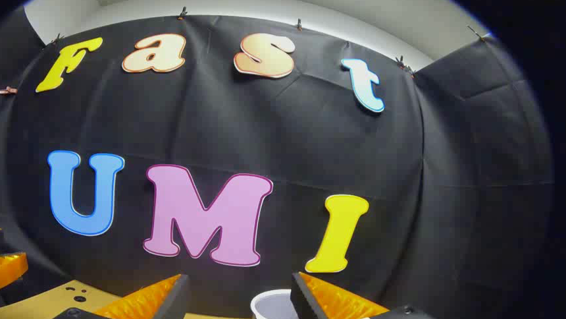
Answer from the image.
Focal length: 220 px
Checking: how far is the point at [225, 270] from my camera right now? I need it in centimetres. Looks like 52.1 cm.
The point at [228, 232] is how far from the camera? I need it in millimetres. Its depth is about 523 mm.
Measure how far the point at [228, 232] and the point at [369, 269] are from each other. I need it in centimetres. I'd say 54.9 cm.
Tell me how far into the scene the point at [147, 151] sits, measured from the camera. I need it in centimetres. Close to 48.2 cm.
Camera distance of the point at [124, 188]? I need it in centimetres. 46.1 cm.
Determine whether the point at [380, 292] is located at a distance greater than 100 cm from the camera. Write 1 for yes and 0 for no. 0
